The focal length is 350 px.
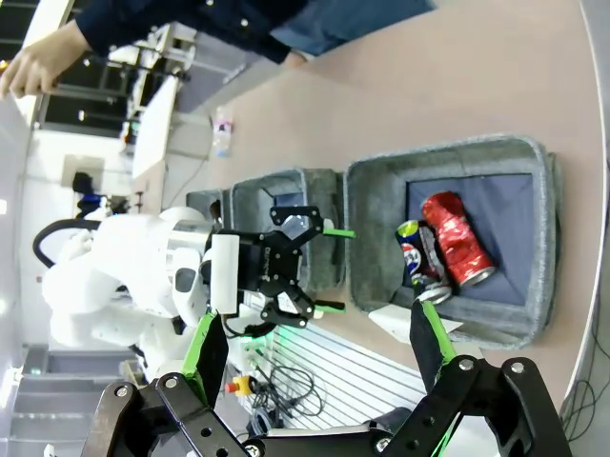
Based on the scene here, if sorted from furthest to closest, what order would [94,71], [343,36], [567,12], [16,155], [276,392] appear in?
[94,71], [16,155], [276,392], [343,36], [567,12]

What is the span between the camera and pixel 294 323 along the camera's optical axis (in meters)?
0.42

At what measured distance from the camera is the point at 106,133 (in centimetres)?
467.2

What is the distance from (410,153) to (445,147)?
51mm

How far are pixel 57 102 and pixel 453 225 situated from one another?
574.3cm

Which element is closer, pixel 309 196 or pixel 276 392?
pixel 309 196

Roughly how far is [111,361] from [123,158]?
10.770ft

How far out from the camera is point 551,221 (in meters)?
0.29

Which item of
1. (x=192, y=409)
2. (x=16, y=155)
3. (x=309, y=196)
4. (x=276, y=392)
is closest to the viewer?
(x=192, y=409)

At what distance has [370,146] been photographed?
1.963 ft

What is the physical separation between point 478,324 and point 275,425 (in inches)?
33.19

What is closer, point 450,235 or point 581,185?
point 581,185

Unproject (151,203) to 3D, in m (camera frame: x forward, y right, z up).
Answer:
(2.075, -0.989, 0.208)

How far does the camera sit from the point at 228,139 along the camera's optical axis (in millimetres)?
1089

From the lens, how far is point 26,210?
415.3 centimetres

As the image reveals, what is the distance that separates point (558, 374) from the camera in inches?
12.54

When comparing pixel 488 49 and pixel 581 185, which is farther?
pixel 488 49

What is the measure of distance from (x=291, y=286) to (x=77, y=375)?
17.307ft

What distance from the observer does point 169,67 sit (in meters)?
4.03

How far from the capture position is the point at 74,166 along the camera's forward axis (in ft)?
14.89

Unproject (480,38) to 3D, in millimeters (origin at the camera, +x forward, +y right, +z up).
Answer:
(414, 262, 295)

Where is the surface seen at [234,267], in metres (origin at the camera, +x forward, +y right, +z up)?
(0.326, -0.067, -0.030)
